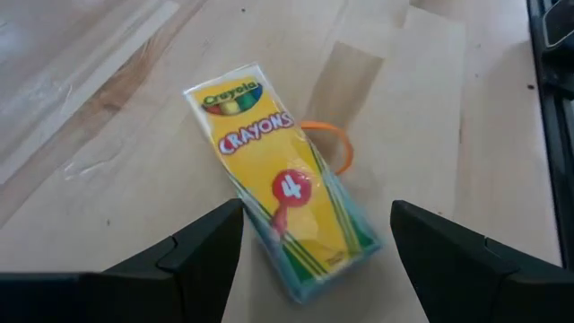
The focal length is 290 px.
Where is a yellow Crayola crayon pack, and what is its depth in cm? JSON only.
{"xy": [317, 236], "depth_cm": 10.6}
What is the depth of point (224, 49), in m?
0.165
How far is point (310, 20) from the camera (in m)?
0.191
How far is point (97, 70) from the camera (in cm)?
14.4
